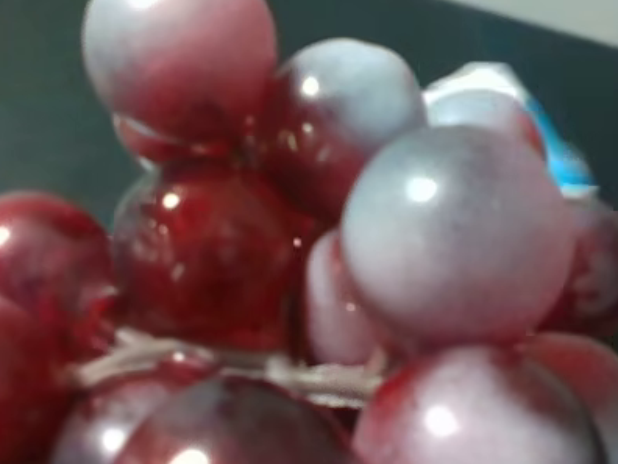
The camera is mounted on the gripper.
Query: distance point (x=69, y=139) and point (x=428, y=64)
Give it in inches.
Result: 7.1
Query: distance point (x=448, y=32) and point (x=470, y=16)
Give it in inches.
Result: 0.6
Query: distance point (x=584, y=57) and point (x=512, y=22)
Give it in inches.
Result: 1.7
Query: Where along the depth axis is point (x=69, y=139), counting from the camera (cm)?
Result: 47.1
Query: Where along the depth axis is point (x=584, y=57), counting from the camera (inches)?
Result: 18.0
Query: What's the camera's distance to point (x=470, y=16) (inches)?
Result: 19.1
